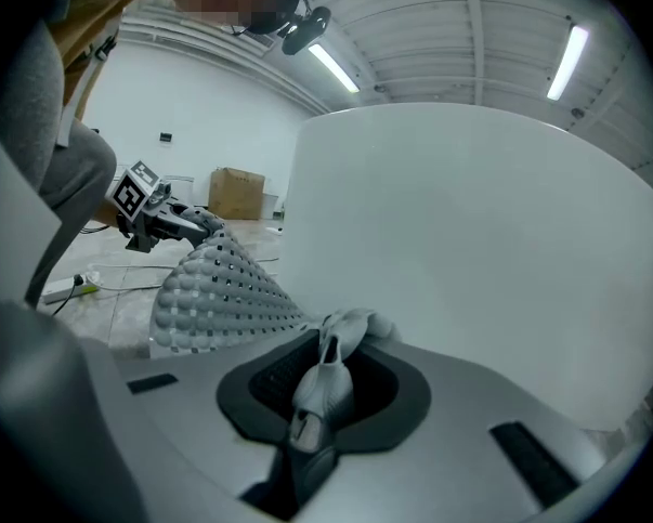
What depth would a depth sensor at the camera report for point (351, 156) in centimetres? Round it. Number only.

33

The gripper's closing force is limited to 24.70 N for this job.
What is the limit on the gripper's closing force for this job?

The closing force is limited to 24.70 N.

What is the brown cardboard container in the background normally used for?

It is normally used for storing or shipping things.

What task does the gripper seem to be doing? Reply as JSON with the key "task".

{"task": "handling a piece of light-coloured fabric"}

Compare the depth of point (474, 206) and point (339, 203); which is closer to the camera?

point (474, 206)

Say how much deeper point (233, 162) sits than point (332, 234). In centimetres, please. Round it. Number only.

187

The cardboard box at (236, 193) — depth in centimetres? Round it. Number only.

178

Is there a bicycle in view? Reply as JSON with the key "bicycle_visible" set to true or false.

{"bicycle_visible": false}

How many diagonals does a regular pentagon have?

A regular pentagon has five diagonals.

